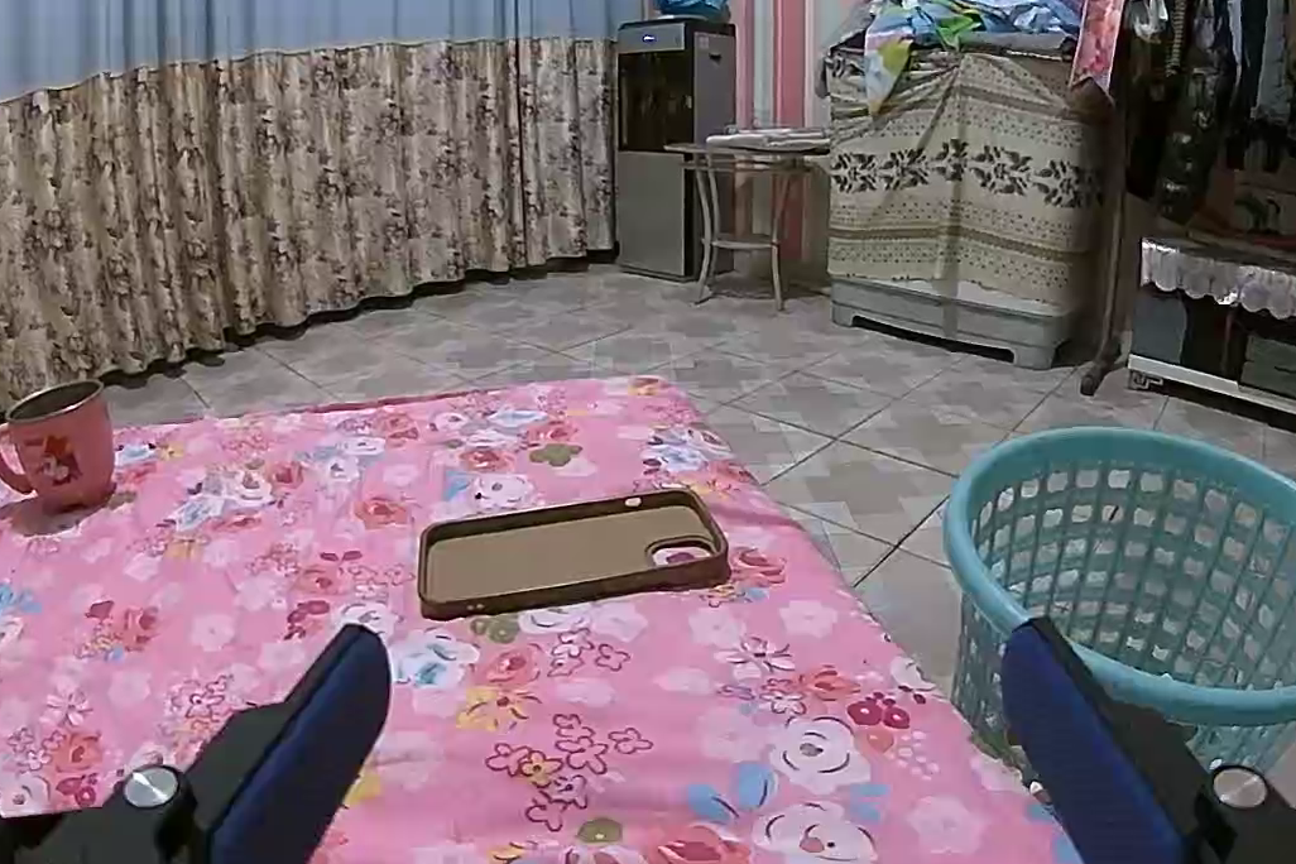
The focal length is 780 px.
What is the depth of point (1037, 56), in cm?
173.2
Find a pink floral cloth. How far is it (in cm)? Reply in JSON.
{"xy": [562, 836], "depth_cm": 21.5}
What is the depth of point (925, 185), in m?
2.054
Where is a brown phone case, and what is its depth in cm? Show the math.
Pixel: (572, 552)
Endpoints: (416, 574), (723, 533)
Span in pixels = sqrt((723 - 416)**2 + (574 - 533)**2) = 310 px
True span ~ 15.4 cm
Distance = focal length * true span / span in pixels = 780 * 15.4 / 310 = 38.7 cm
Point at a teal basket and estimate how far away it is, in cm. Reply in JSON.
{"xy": [1169, 584], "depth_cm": 43.2}
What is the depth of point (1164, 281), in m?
1.747
